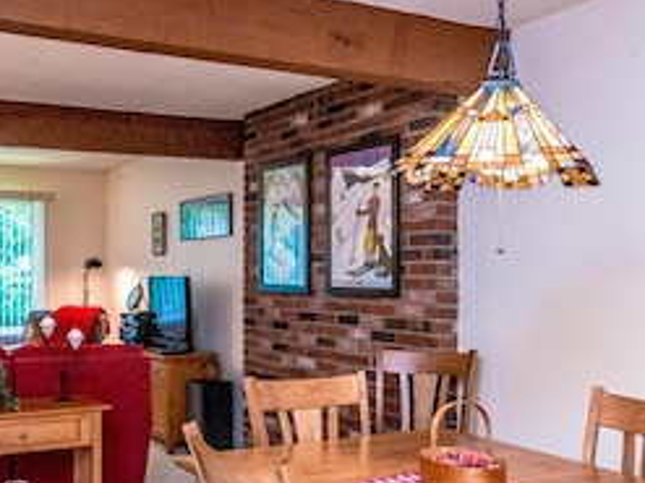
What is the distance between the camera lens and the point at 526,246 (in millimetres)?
3412

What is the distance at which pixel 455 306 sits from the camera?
368 cm

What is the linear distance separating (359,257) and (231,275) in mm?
1698

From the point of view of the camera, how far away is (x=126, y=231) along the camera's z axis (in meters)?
7.77

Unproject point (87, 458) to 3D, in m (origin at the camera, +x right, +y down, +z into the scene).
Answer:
(-1.10, 1.02, 3.66)

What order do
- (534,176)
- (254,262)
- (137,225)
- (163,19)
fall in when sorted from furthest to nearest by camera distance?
(137,225)
(254,262)
(163,19)
(534,176)

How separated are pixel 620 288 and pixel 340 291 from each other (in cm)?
160

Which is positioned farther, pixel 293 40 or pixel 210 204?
pixel 210 204

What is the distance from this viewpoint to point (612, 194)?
3107 mm

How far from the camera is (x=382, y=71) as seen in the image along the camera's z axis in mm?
3250

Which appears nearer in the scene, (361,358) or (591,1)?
(591,1)

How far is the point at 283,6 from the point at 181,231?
3669mm

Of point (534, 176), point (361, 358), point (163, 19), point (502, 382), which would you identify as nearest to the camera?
point (534, 176)

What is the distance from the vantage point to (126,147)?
203 inches

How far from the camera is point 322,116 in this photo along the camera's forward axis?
4.56m

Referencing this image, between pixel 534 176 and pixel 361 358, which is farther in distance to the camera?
pixel 361 358

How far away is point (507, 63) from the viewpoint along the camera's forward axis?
1.94 meters

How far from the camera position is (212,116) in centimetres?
528

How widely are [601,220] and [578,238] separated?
118mm

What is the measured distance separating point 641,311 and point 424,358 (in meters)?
0.82

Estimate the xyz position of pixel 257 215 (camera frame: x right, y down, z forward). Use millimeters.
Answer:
(-419, -146, 5138)

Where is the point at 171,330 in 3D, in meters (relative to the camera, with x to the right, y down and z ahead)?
(-1.15, 0.68, 6.02)

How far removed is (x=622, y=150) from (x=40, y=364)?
2.64 meters
